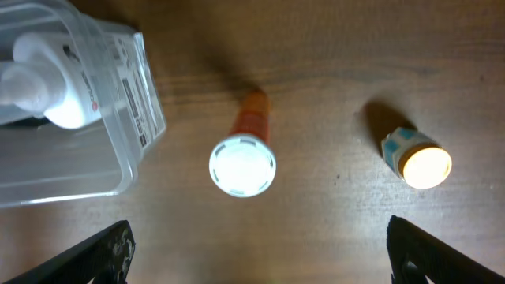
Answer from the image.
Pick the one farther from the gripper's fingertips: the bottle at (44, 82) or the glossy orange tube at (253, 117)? the bottle
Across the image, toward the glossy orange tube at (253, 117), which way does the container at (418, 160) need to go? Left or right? left
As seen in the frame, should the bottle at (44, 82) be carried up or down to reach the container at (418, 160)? down
